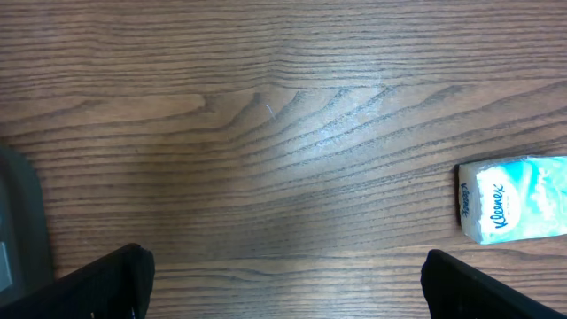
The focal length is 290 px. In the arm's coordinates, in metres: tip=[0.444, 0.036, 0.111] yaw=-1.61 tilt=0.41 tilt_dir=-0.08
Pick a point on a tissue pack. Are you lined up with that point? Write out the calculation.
Tissue pack: at (512, 187)
Where the gripper would land: (280, 198)
Error right in the picture: about 0.151 m
Error up in the picture: about 0.014 m
Picture right, in the arm's axes = (cos(yaw), sin(yaw)) = (cos(-1.61), sin(-1.61)) = (-0.039, -0.999)
Picture up, in the arm's axes = (-sin(yaw), cos(yaw)) = (0.999, -0.039)
Move = error right * picture right + error up * picture up = 0.151 * (-0.039, -0.999) + 0.014 * (0.999, -0.039) = (0.008, -0.151) m
Goal = tip + move = (0.444, 0.036) + (0.008, -0.151) = (0.452, -0.115) m
Distance to move = sqrt(0.008^2 + (-0.151)^2) = 0.151 m
Lined up (within 0.02 m)? 0.151 >= 0.02, so no
